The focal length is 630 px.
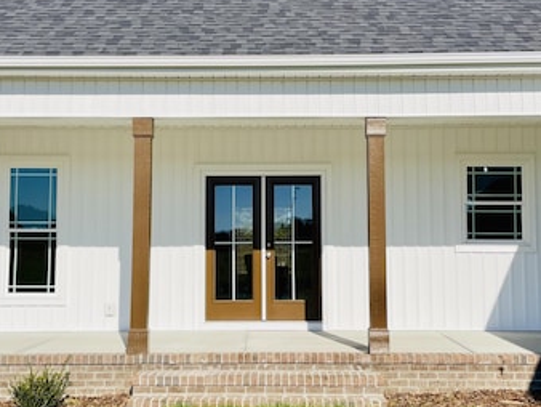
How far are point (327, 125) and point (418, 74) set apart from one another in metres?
1.79

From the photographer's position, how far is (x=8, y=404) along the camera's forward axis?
6.21 metres

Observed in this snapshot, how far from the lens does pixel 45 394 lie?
5.92 meters

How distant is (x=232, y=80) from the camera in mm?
6763

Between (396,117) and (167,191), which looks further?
(167,191)

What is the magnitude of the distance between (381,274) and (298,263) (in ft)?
6.72

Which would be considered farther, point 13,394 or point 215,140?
point 215,140

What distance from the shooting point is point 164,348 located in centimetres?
685

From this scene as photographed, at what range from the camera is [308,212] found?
27.9 feet

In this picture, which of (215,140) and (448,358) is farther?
(215,140)

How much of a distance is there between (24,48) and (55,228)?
8.26 feet

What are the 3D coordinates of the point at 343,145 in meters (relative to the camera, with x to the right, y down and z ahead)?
(0.97, -0.78, 8.43)

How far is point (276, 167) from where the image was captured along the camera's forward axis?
8433 mm

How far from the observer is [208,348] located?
6.84 metres

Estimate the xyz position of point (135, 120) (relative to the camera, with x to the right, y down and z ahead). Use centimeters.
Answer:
(-144, -88, 672)

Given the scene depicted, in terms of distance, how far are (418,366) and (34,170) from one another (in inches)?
216

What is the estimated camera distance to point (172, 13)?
7.76 metres

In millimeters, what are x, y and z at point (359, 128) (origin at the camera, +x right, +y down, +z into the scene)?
(1169, -979, 8316)

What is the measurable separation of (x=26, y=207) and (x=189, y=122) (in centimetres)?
280

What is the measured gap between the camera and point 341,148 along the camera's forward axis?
27.7 ft

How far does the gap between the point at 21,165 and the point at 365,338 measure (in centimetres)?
500
